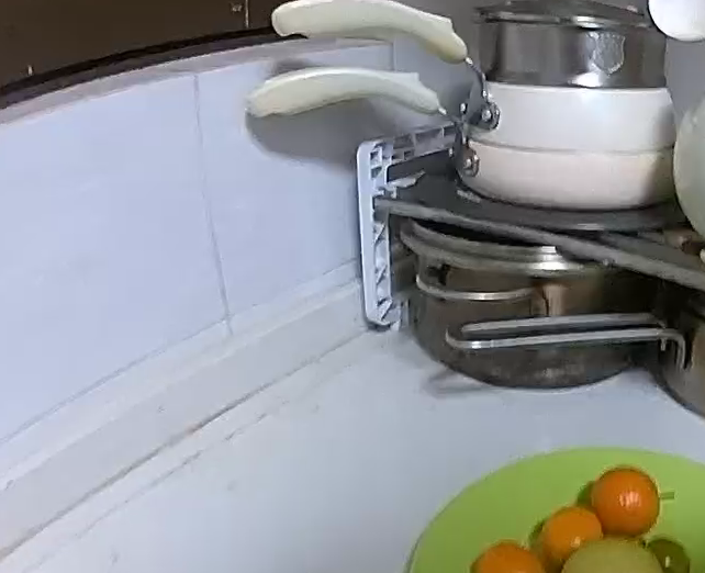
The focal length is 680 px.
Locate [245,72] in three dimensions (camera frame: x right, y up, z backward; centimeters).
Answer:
(-8.1, 15.4, -46.5)

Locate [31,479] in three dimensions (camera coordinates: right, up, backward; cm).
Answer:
(-21.3, -10.7, -39.2)

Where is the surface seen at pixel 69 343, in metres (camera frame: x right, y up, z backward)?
(-0.186, -0.026, -0.417)

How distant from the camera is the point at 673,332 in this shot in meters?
0.42

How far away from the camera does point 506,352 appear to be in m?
0.47

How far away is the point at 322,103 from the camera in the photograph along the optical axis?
0.46 meters

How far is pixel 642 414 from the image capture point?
1.456ft

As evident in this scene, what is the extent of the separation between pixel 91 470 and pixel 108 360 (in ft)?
0.24

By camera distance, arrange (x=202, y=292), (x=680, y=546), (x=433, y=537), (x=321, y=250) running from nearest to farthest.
1. (x=680, y=546)
2. (x=433, y=537)
3. (x=202, y=292)
4. (x=321, y=250)

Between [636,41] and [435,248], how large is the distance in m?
0.20

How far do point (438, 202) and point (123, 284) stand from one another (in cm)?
22.7

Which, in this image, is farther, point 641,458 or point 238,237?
point 238,237

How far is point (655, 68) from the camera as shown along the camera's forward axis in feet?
1.42

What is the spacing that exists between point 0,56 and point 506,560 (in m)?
0.44

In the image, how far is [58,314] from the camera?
0.41 metres

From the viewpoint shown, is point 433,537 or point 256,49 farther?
point 256,49

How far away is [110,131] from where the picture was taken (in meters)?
0.41

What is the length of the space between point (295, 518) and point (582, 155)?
293mm

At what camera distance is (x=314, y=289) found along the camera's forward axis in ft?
1.84

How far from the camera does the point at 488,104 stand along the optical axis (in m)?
0.46

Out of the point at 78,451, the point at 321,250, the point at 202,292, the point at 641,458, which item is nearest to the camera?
the point at 641,458

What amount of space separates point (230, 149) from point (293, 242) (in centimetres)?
9.9

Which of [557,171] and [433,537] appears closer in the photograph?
[433,537]
